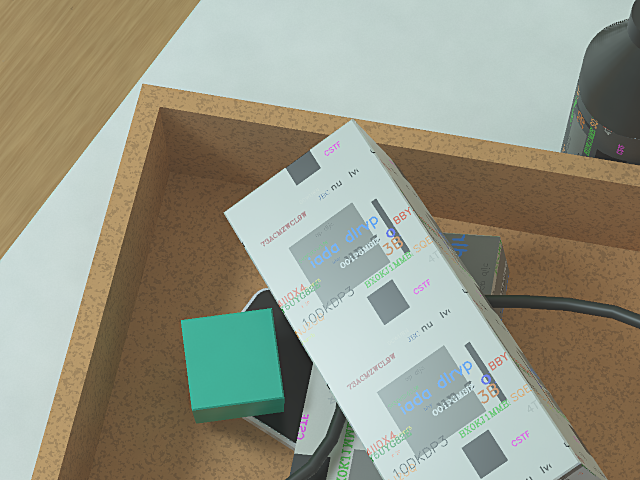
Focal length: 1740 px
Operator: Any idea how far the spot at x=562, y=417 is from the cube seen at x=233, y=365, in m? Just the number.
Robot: 0.171
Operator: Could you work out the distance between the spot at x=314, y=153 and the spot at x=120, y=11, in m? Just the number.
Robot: 1.011
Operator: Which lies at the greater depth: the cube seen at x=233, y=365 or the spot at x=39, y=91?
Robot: spot at x=39, y=91
